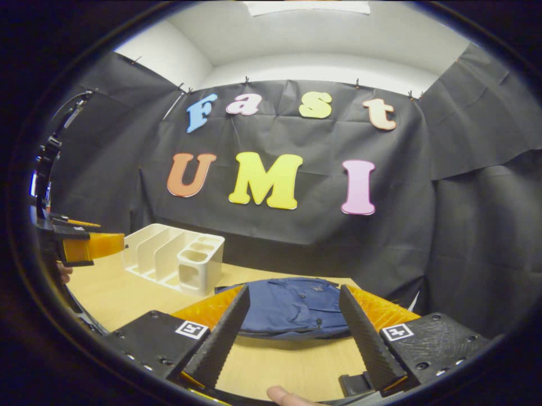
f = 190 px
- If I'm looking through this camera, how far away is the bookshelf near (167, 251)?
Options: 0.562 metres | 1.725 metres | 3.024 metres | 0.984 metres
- 0.562 metres
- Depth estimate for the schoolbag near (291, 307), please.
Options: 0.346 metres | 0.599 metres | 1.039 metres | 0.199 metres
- 0.346 metres
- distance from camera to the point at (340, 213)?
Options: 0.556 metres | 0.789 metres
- 0.789 metres
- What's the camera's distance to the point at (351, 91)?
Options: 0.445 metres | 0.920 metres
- 0.920 metres
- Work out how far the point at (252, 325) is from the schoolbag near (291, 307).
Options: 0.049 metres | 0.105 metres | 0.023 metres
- 0.105 metres
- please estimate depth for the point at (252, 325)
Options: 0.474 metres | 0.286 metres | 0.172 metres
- 0.286 metres
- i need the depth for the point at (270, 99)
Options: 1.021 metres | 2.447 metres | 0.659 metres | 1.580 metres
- 1.021 metres
